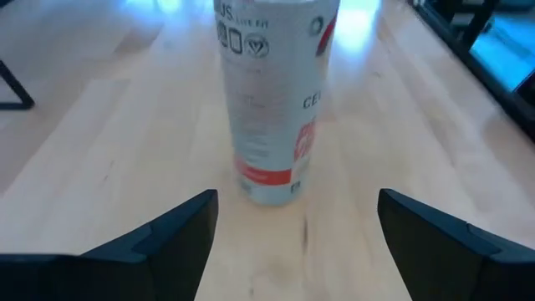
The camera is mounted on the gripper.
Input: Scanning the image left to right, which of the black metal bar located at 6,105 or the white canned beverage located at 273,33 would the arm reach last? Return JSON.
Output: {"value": "the white canned beverage"}
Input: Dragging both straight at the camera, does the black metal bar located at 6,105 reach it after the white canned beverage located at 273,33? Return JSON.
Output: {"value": "yes"}
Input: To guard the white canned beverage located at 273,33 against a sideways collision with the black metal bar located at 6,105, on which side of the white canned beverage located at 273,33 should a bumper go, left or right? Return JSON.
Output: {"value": "left"}
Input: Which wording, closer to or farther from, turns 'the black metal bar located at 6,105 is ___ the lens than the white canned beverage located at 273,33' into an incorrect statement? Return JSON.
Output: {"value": "closer to"}
